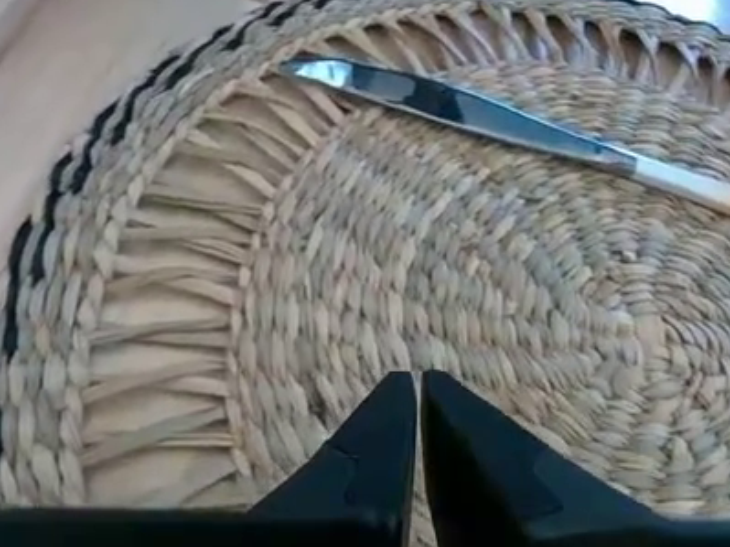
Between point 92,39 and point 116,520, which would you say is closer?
point 116,520

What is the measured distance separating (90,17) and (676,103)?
241 millimetres

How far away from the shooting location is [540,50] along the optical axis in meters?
0.259

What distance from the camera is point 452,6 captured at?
25.6 cm

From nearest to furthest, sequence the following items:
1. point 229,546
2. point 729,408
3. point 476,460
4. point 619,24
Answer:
point 229,546, point 476,460, point 729,408, point 619,24

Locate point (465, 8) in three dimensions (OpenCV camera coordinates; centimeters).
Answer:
(4.3, -11.4, 25.8)

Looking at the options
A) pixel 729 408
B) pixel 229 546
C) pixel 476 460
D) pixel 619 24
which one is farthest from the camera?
pixel 619 24

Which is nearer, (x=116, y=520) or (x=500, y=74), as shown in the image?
(x=116, y=520)

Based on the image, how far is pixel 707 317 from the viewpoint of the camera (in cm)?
20.4

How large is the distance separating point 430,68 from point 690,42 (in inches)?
4.80

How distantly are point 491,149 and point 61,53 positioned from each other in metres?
0.160

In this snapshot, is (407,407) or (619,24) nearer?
(407,407)

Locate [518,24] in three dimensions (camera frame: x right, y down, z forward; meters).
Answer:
(0.068, -0.110, 0.265)

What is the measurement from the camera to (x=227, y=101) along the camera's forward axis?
217 mm

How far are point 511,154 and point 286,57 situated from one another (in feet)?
0.307

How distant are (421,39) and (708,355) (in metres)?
0.166

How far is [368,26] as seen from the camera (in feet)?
0.809

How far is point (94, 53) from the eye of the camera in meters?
0.215

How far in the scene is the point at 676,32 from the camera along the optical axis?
0.889 ft

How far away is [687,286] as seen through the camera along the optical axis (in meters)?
0.210

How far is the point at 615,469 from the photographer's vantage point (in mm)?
176

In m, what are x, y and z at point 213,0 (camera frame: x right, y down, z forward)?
(-0.062, -0.110, 0.243)

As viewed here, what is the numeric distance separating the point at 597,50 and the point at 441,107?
90mm
